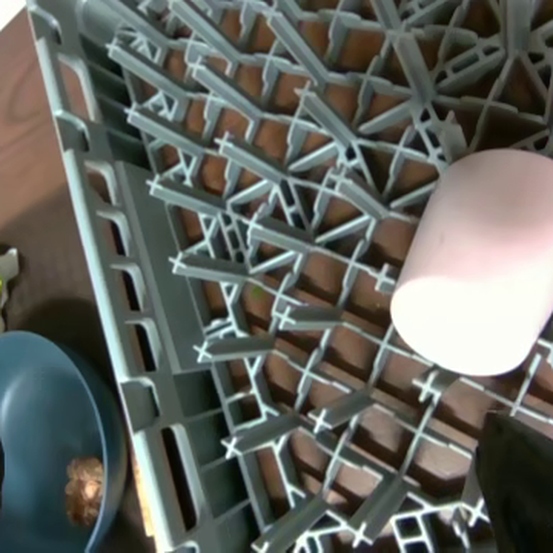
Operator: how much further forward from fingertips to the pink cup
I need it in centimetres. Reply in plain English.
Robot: Along the tool axis, the pink cup sits beyond the tool tip by 11.0 cm.
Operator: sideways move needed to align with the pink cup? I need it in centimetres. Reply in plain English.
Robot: The lateral shift required before the jaws line up with the pink cup is 9.8 cm to the right.
